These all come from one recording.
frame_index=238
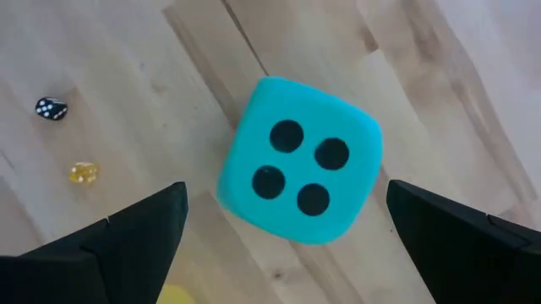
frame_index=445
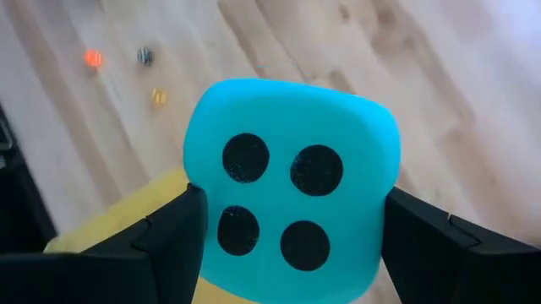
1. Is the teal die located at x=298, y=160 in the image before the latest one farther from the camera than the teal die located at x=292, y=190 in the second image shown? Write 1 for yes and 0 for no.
1
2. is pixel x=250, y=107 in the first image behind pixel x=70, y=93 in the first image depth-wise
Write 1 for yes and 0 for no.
0
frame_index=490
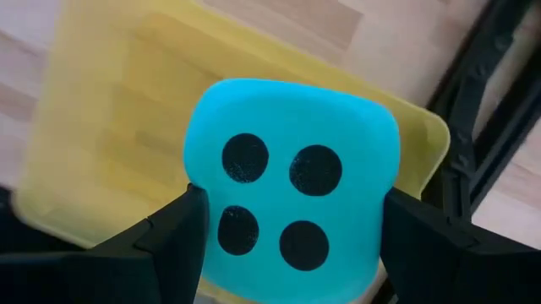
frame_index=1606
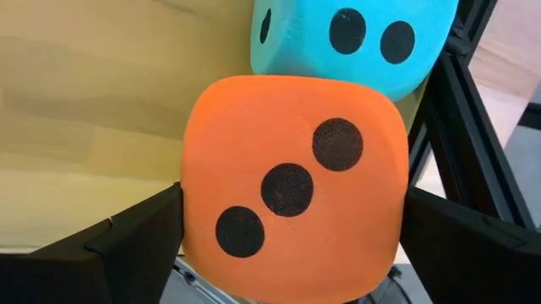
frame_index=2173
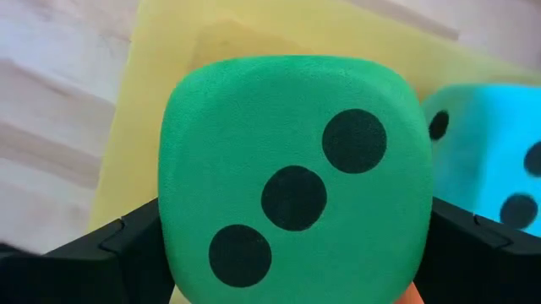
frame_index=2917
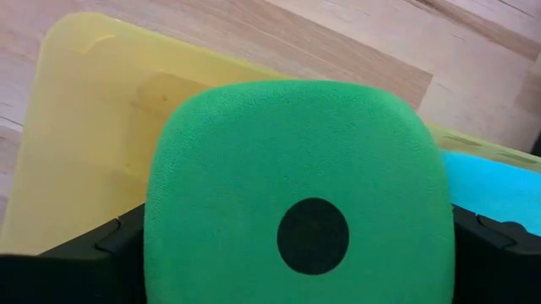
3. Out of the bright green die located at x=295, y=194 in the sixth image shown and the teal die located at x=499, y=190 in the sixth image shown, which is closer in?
the bright green die
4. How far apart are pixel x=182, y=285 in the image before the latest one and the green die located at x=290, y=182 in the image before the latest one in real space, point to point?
about 1.6in
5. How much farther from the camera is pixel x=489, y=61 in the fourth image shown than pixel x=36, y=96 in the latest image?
4.7in
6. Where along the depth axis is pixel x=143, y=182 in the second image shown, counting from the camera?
about 13.5in
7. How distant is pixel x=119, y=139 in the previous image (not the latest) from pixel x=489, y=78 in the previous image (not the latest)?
about 10.6in
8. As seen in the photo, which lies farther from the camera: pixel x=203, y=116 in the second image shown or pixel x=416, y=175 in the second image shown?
pixel x=416, y=175 in the second image shown
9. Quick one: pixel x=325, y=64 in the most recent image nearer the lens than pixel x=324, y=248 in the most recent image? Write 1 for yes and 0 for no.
0
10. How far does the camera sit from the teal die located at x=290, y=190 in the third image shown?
about 3.6in
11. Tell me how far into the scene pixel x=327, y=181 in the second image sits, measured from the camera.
about 3.6in
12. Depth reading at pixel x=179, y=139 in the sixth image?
about 2.5in
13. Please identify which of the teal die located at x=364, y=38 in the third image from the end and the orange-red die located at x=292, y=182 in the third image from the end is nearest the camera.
the orange-red die
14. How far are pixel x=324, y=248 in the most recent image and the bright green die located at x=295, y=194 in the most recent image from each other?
about 0.6in
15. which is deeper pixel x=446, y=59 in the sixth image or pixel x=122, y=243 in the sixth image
pixel x=446, y=59 in the sixth image
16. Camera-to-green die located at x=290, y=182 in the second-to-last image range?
about 2.9in
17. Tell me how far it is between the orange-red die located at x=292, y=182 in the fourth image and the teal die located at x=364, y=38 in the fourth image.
about 2.7in
